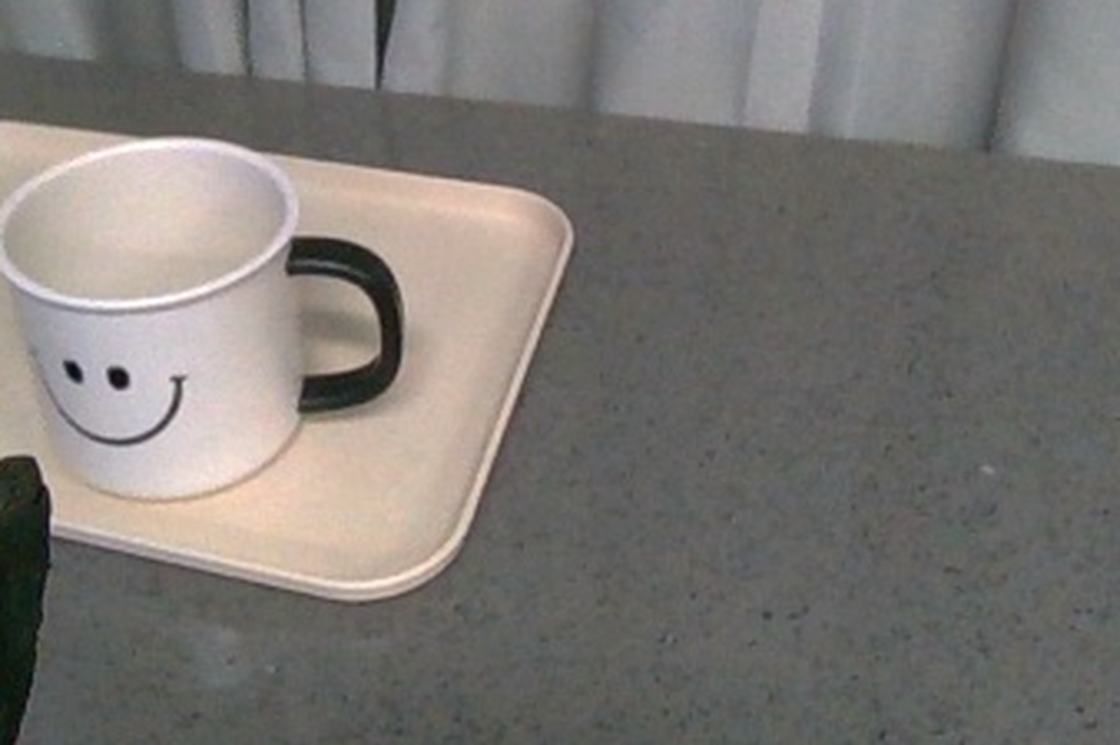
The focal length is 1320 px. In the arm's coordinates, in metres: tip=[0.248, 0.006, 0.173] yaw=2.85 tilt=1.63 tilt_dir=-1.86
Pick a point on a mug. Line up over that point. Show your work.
Mug: pixel (144, 256)
Spot straight below the gripper: below the image
Gap right in the image: about -0.134 m
Gap up in the image: about 0.331 m
Image right, in the arm's axes = (cos(yaw), sin(yaw)) = (cos(2.85), sin(2.85)) = (-0.958, 0.287)
Image up, in the arm's axes = (-sin(yaw), cos(yaw)) = (-0.287, -0.958)
Move = gap right * image right + gap up * image up = -0.134 * (-0.958, 0.287) + 0.331 * (-0.287, -0.958) = (0.033, -0.356) m
New position = tip + move = (0.248, 0.006) + (0.033, -0.356) = (0.281, -0.350) m
Length of the move = sqrt(0.033^2 + (-0.356)^2) = 0.358 m
Lined up to begin with (within 0.02 m)? 0.358 >= 0.02, so no
